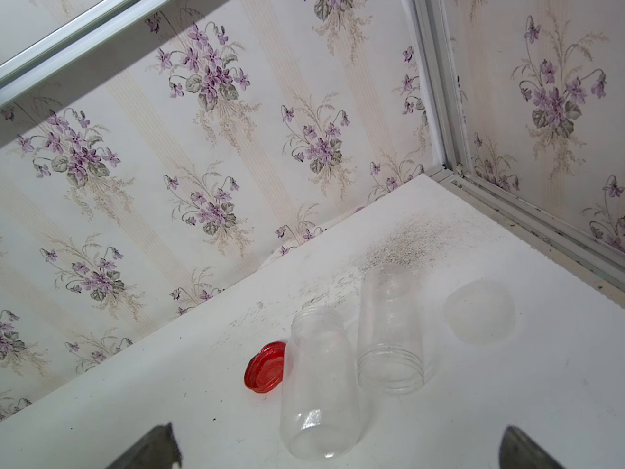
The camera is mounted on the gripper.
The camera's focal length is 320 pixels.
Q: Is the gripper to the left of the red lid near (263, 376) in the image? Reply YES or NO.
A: NO
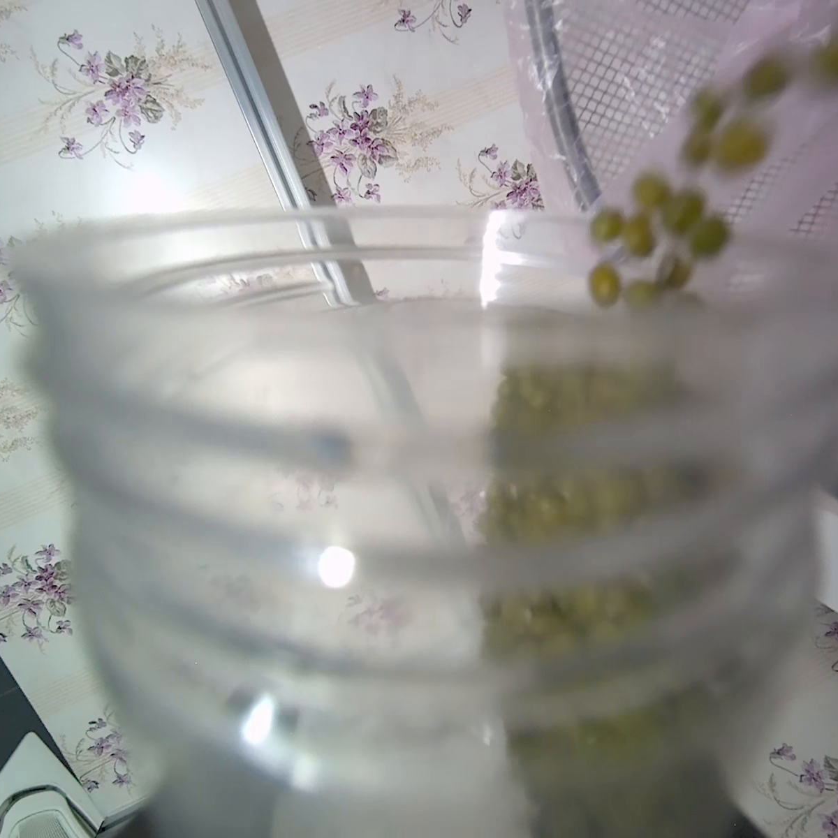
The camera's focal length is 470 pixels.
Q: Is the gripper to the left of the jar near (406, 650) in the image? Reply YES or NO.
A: NO
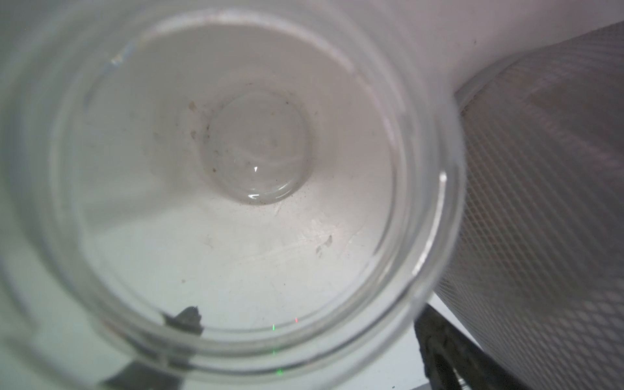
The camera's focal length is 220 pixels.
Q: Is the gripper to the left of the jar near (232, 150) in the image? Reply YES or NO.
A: NO
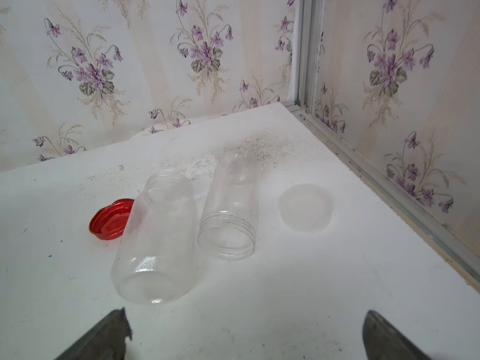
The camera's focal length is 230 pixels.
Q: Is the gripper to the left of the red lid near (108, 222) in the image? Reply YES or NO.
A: NO
